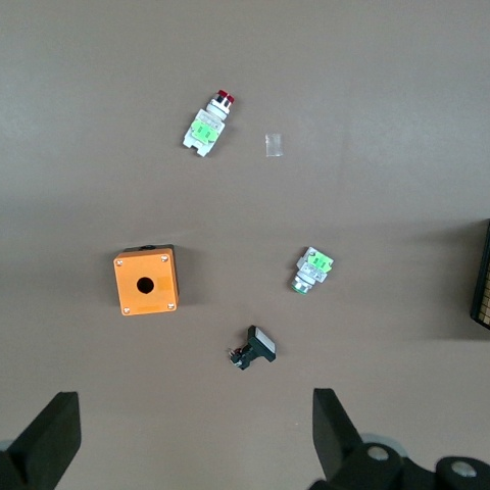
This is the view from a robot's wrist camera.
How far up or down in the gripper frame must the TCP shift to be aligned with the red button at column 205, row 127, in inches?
Target offset 7.4 inches up.
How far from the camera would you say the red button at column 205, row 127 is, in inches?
It's about 19.8 inches away.
